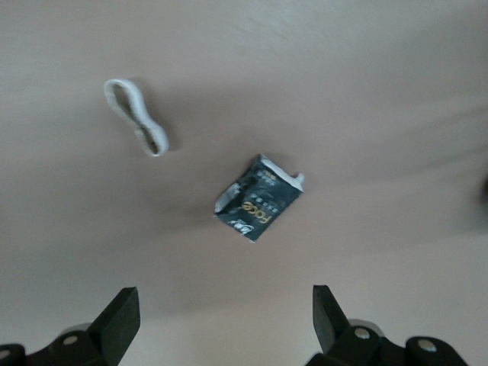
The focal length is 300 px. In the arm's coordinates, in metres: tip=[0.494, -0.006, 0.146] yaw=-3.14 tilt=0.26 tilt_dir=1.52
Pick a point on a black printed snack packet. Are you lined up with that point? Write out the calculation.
Black printed snack packet: pixel (252, 203)
Spot straight below the gripper: (235, 195)
Offset right in the image ≈ 0.016 m
Offset up in the image ≈ -0.007 m
Image right, in the arm's axes = (cos(yaw), sin(yaw)) = (cos(-3.14), sin(-3.14)) = (-1.000, -0.002)
Image up, in the arm's axes = (-sin(yaw), cos(yaw)) = (0.002, -1.000)
Move = offset right × image right + offset up × image up = 0.016 × (-1.000, -0.002) + (-0.007) × (0.002, -1.000) = (-0.016, 0.007) m
New position = tip + move = (0.494, -0.006) + (-0.016, 0.007) = (0.478, 0.001) m
Distance to move = √((-0.016)² + 0.007²) = 0.017 m
Lined up (within 0.02 m)? 0.017 < 0.02, so yes
